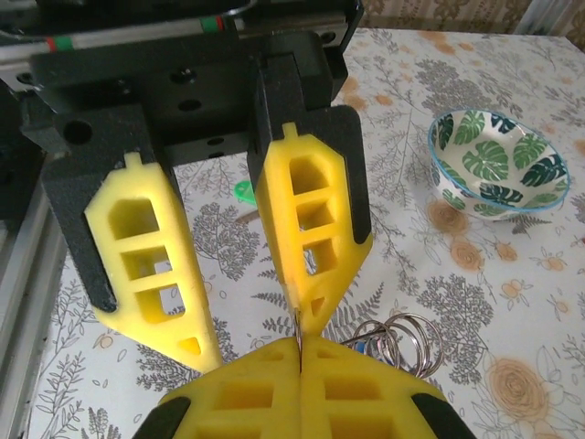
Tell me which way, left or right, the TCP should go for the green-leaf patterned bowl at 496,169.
Right.

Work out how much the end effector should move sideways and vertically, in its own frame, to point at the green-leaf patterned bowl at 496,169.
0.201 m to the right / 0.032 m down.

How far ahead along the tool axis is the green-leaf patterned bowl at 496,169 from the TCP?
Around 0.268 m.

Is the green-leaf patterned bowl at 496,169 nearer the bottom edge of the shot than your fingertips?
No.

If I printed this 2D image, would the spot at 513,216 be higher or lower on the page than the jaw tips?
Higher.

